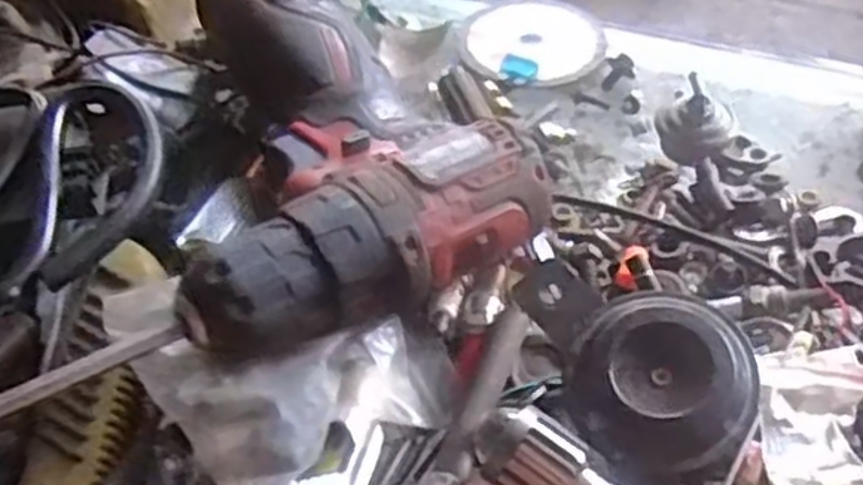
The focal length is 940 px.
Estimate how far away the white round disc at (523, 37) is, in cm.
48.9
